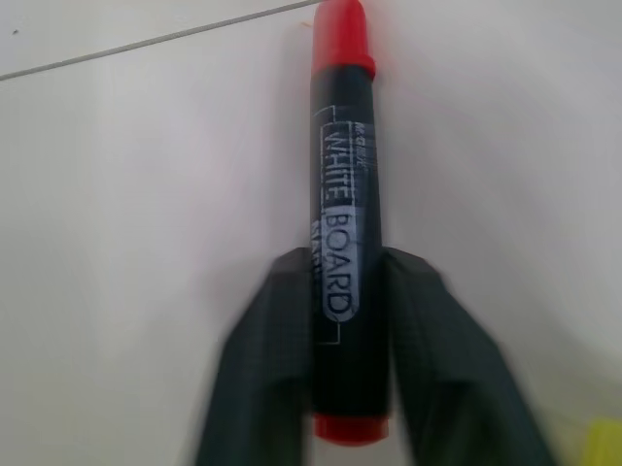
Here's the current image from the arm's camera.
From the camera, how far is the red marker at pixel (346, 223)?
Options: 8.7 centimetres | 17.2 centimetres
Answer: 8.7 centimetres
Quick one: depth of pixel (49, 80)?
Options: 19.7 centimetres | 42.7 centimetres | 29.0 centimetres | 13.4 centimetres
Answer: 13.4 centimetres
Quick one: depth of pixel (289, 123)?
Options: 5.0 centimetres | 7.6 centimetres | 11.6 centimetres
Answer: 11.6 centimetres
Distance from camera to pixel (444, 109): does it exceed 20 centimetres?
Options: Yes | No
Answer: No
